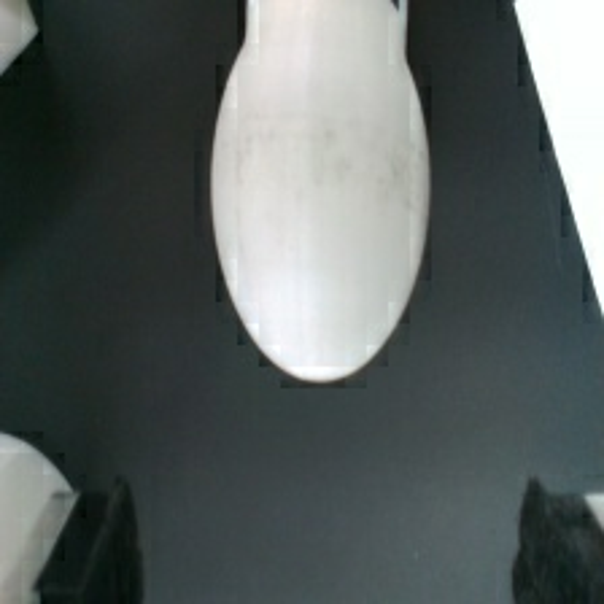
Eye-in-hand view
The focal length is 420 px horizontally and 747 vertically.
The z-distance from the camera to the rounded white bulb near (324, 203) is 93 millimeters.
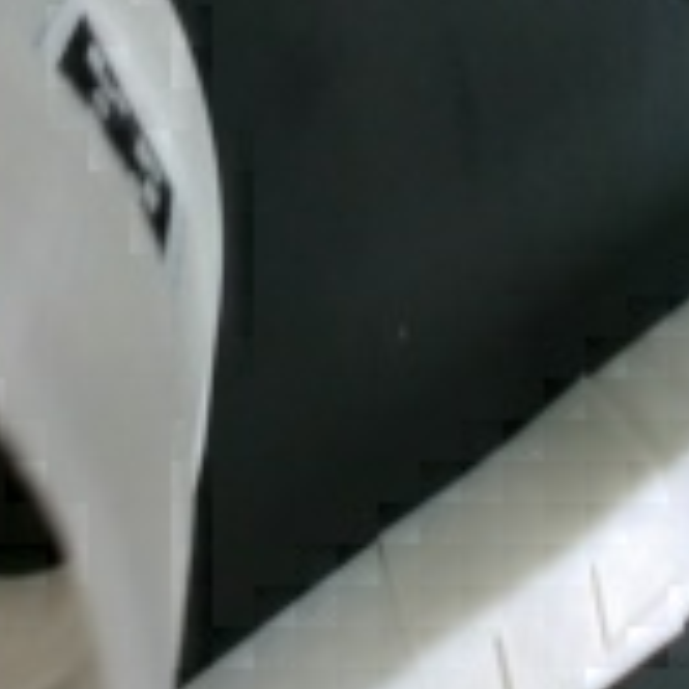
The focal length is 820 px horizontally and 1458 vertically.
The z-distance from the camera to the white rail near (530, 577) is 163 millimeters.
